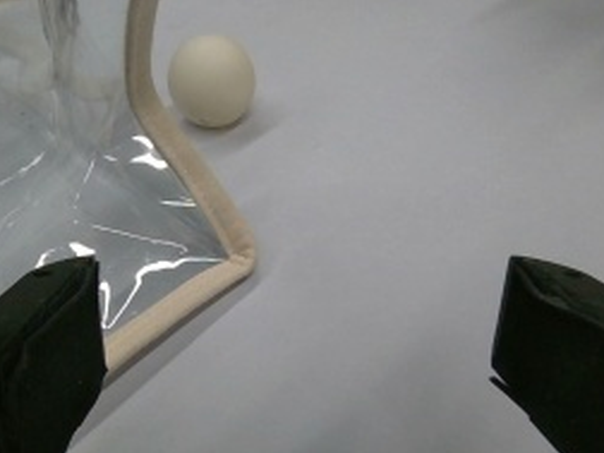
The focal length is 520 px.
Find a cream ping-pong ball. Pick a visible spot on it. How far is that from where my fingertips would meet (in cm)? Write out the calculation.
Where the fingertips would meet: at (310, 294), depth ≈ 11.2 cm
Cream ping-pong ball: at (212, 77), depth ≈ 22.4 cm
Ahead = object depth - fingertip depth = 22.4 - 11.2 = 11.2 cm
Right of the fingertips ≈ -3.2 cm
Down from the fingertips ≈ -9.2 cm
Distance = sqrt(ahead^2 + right^2 + down^2) = sqrt(11.2^2 + (-3.2)^2 + (-9.2)^2) = 14.8 cm
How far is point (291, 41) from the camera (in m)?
0.304
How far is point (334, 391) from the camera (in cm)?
15.2
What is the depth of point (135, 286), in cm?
18.4
